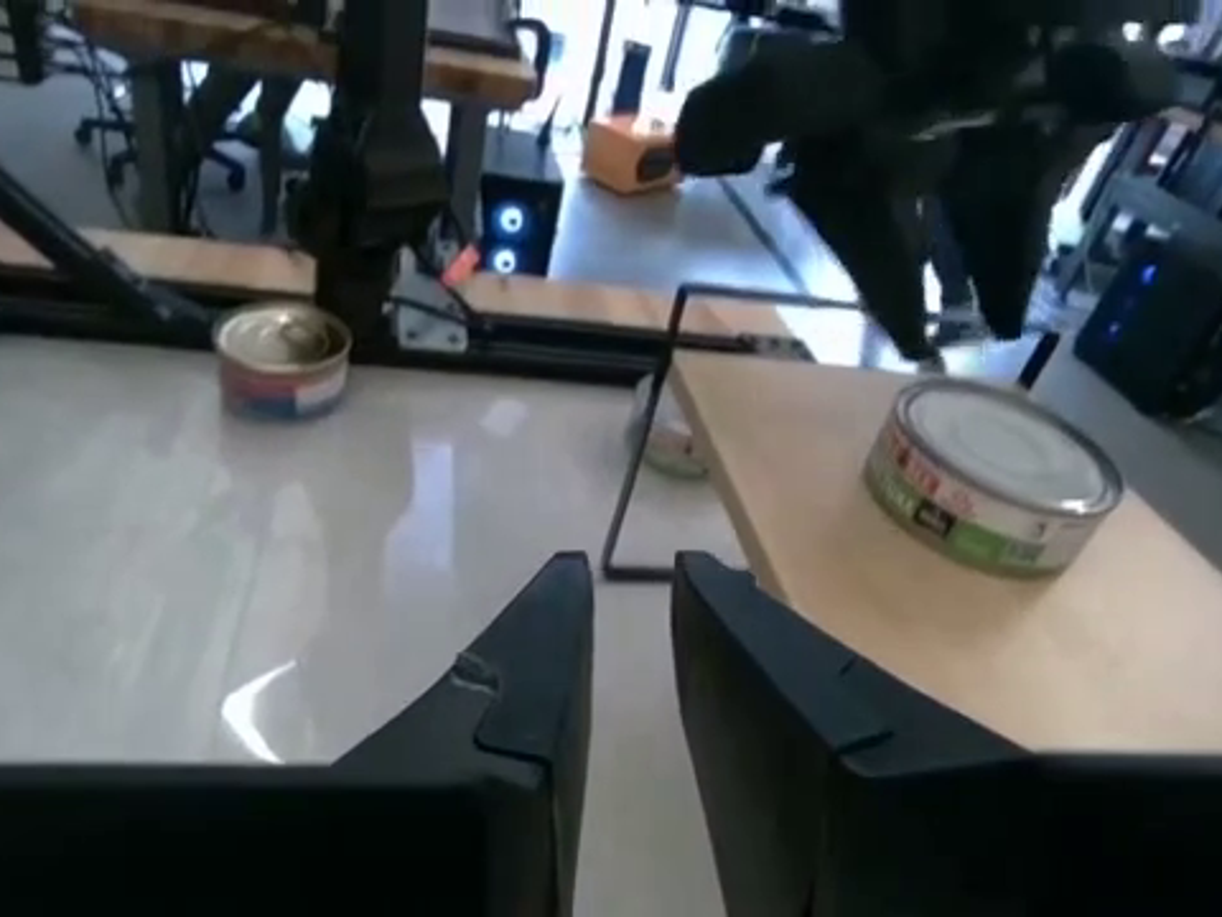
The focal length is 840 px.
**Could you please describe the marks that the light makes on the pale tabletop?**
Bright, glossy reflections

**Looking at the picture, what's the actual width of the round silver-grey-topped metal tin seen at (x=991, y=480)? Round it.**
around 8 centimetres

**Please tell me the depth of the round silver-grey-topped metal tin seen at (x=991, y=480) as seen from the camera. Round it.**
around 29 centimetres

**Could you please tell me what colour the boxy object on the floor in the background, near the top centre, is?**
The boxy object is orange.

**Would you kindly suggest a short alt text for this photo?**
Robot gripper facing tins on a workspace

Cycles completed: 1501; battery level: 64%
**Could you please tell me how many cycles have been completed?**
1501 cycles have been completed.

